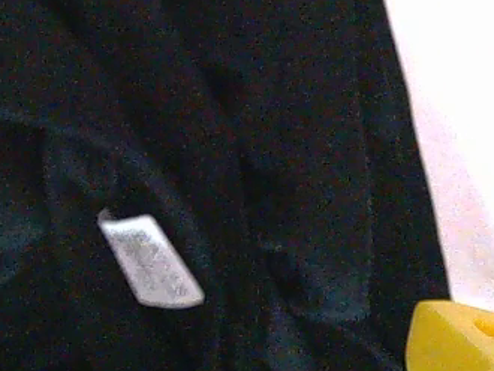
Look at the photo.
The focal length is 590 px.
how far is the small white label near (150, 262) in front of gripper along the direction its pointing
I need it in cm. 4.2
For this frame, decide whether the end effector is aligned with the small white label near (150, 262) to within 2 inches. yes
